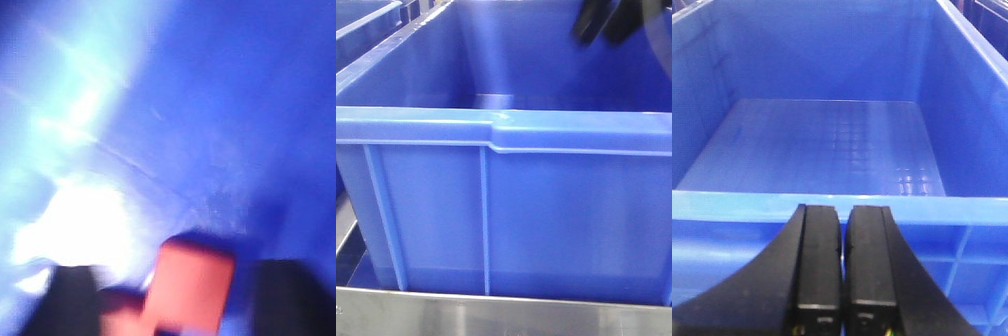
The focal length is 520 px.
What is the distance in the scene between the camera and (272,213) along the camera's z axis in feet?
0.81

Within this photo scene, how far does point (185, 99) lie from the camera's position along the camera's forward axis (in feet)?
0.88

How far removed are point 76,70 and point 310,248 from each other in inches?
5.85

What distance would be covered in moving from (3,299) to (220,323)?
0.11 metres

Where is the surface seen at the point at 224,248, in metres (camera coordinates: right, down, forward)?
(0.027, 0.039, 0.252)

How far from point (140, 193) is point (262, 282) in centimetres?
15.1

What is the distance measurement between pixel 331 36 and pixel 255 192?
0.274 ft

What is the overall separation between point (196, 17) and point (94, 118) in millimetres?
74

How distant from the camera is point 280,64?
259 millimetres

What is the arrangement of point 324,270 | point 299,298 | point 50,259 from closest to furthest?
point 299,298, point 324,270, point 50,259

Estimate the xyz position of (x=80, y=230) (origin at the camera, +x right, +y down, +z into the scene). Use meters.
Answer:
(-0.044, 0.031, 0.264)

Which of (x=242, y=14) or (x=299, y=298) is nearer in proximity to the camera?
(x=299, y=298)

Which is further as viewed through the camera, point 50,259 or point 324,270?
point 50,259

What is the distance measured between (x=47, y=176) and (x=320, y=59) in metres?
0.15

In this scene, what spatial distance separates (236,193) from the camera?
0.25 m

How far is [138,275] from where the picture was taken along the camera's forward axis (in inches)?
10.43

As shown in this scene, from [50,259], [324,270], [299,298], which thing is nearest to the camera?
[299,298]

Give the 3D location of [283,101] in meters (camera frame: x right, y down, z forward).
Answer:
(0.057, -0.033, 0.258)

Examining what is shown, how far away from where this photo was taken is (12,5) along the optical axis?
0.31 metres

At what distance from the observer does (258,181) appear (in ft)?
0.83

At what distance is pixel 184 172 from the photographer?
0.849ft

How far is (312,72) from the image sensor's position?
0.832 ft

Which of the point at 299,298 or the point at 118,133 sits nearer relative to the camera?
the point at 299,298
